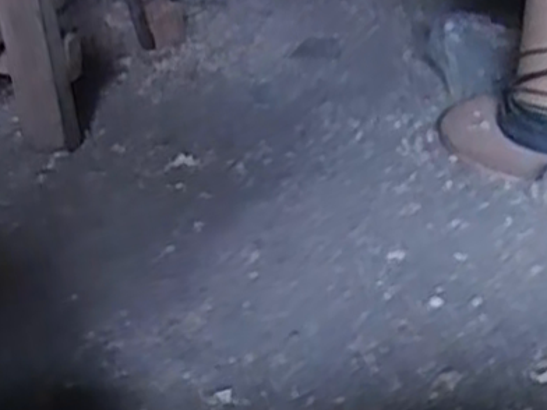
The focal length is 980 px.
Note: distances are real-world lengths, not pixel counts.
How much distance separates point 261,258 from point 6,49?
46.9 centimetres

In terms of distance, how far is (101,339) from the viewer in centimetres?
88.4

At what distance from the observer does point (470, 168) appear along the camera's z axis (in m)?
1.185

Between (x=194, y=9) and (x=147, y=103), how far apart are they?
390mm

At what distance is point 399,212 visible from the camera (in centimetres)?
110.1

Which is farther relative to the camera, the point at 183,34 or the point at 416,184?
the point at 183,34

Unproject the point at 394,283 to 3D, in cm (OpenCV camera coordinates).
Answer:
(12.0, 7.9, 99.4)

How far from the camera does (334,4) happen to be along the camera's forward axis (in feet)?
5.737

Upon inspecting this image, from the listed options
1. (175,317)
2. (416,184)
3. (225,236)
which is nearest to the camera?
(175,317)

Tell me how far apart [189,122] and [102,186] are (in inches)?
6.91

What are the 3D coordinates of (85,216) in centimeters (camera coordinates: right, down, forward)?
(-21.0, 1.3, 108.2)

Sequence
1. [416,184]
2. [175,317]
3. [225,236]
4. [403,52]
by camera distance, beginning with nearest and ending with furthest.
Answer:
[175,317], [225,236], [416,184], [403,52]

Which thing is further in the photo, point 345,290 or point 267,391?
point 345,290

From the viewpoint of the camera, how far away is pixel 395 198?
3.681ft

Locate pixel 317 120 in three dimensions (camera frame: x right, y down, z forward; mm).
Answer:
(59, -114, 1332)

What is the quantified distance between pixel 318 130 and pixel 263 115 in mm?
82

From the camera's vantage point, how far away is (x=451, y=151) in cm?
122.2

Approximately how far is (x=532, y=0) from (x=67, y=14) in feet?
2.355

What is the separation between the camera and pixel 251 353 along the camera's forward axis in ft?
2.909

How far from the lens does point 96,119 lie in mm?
1300

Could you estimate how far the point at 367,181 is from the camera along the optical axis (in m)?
1.167

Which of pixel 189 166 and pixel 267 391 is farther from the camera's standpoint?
pixel 189 166

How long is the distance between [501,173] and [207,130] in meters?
0.367
